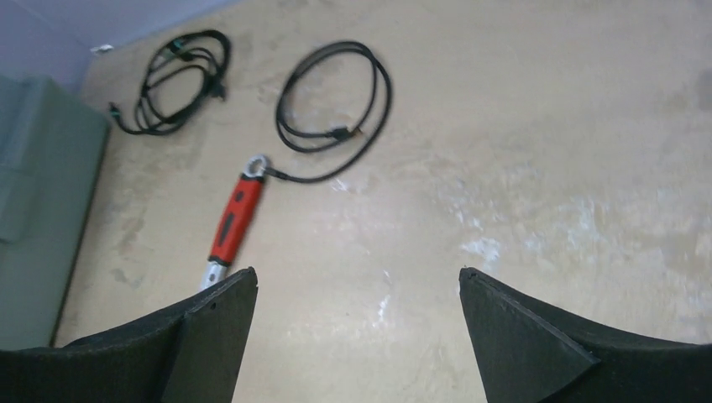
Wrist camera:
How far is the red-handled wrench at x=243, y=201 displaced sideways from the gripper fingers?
left: 0.133 metres
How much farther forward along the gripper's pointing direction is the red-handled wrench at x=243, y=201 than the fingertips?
0.208 metres
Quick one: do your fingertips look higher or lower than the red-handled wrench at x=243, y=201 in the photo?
lower
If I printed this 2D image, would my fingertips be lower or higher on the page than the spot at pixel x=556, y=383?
higher
